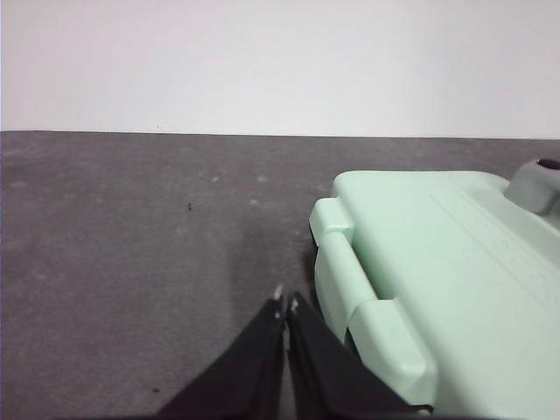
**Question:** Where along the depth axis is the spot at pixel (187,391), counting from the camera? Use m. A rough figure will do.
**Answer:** Roughly 0.07m.

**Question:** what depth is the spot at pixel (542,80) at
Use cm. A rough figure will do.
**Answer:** Roughly 76cm.

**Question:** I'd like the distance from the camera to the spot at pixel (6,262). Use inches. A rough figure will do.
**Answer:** Roughly 14in.

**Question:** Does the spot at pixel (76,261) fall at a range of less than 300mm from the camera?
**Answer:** No.

